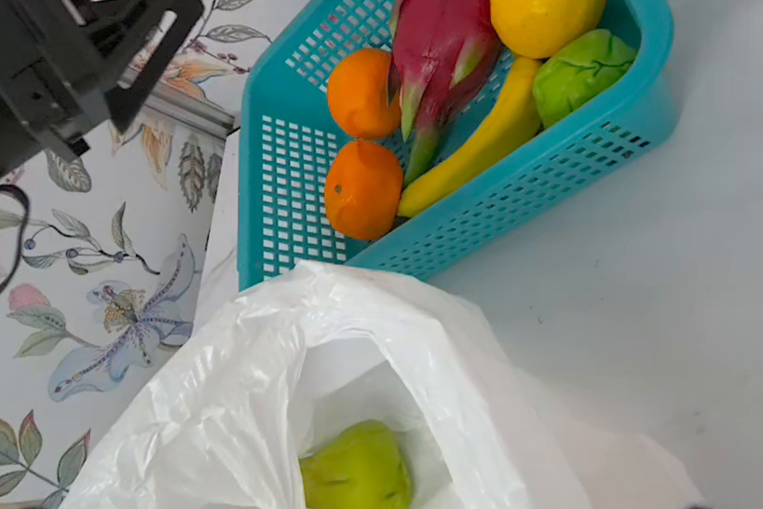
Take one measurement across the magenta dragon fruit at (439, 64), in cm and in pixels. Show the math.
Real size ≈ 7.7 cm
Edge pixels: (391, 64), (495, 64)
Size in the image = 495 - 391 = 104 px
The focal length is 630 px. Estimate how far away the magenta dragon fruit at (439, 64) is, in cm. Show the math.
Distance from the camera = focal length * real size / size in the image = 630 * 7.7 / 104 = 46.6 cm
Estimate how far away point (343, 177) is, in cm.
51.2
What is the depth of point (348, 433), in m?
0.438
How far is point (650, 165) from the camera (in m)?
0.378
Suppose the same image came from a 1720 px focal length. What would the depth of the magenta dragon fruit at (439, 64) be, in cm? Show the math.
Distance from the camera = focal length * real size / size in the image = 1720 * 7.7 / 104 = 127.3 cm
